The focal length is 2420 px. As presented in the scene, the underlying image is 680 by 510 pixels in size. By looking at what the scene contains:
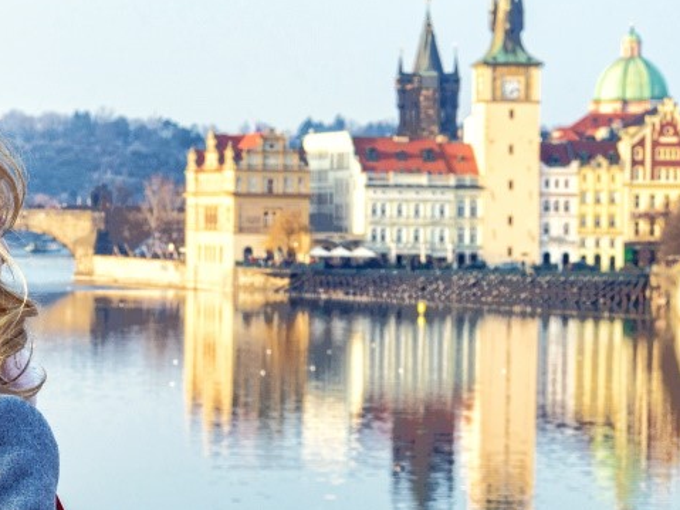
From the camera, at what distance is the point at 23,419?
159 cm

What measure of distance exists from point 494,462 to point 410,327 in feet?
97.8

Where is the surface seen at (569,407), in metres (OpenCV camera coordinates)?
(3.26, 2.16, 34.45)

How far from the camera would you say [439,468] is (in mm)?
26415

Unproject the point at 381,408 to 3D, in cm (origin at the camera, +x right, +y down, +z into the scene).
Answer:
(58, 215, 3399)

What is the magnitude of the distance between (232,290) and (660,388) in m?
40.8

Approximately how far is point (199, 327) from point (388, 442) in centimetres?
2706

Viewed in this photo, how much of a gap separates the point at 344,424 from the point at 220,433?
7.38 ft

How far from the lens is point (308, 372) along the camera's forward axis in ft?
133

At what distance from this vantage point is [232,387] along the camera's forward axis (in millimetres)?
36985

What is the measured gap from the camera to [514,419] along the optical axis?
32781mm

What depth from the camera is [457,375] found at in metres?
40.9

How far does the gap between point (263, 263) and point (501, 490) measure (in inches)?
2186

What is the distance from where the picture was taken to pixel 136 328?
180 feet

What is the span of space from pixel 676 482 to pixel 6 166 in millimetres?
23821

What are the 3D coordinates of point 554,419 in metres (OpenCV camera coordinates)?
(2.89, 2.22, 32.71)

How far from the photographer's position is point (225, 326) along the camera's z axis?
5626 centimetres

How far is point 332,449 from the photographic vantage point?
91.7 ft
